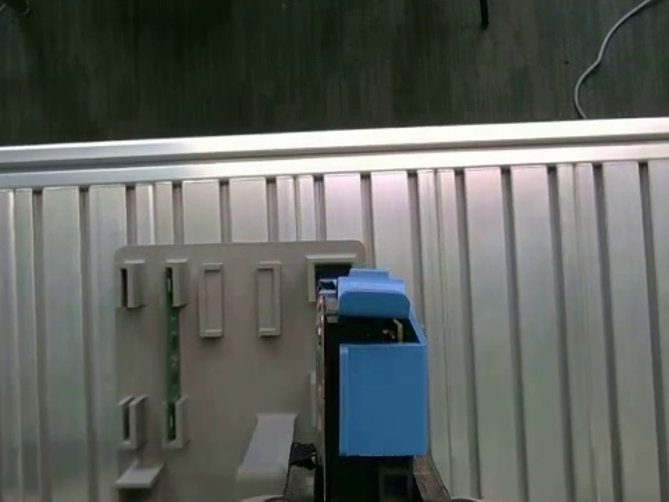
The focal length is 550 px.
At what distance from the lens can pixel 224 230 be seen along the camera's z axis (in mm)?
459

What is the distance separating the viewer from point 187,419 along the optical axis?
0.44 m

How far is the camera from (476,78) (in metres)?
1.30

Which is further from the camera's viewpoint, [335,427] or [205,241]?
[205,241]

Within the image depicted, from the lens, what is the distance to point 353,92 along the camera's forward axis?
1285mm

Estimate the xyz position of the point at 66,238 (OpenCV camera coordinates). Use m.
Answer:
(-0.224, -0.011, 0.454)

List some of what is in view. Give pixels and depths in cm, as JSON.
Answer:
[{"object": "fixture plate", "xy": [237, 353], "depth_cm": 44.9}, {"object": "disk", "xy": [376, 376], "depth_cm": 12.0}]

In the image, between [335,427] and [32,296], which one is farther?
[32,296]

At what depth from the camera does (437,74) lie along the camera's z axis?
1.29m

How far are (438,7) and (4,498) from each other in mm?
1266

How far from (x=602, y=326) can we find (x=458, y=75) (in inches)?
37.80

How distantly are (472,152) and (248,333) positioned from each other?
0.24 meters

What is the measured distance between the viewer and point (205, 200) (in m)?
0.46

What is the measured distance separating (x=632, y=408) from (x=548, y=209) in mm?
182

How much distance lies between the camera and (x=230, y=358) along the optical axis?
44.9 cm

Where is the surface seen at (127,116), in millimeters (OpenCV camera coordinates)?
(-483, -315, 1264)

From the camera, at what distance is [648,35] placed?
1319 millimetres

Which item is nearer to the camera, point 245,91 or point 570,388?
point 570,388
